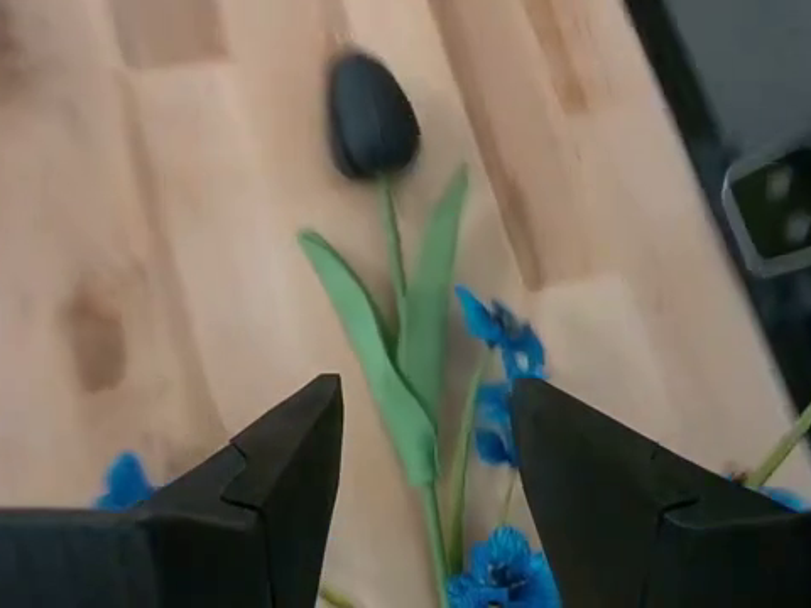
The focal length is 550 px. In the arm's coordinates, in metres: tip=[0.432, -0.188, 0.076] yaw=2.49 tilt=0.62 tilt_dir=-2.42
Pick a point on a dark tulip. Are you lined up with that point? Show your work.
Dark tulip: pixel (375, 115)
Going straight down, the gripper lands at: (381, 425)
Offset right in the image: about -0.005 m
Offset up in the image: about 0.107 m
Image right, in the arm's axes = (cos(yaw), sin(yaw)) = (cos(2.49), sin(2.49)) = (-0.795, 0.606)
Image up, in the arm's axes = (-sin(yaw), cos(yaw)) = (-0.606, -0.795)
Move = offset right * image right + offset up * image up = -0.005 * (-0.795, 0.606) + 0.107 * (-0.606, -0.795) = (-0.061, -0.088) m
Target = tip + move = (0.432, -0.188) + (-0.061, -0.088) = (0.371, -0.276) m
Length of the move = sqrt((-0.061)^2 + (-0.088)^2) = 0.107 m
Lined up (within 0.02 m)? 0.107 >= 0.02, so no
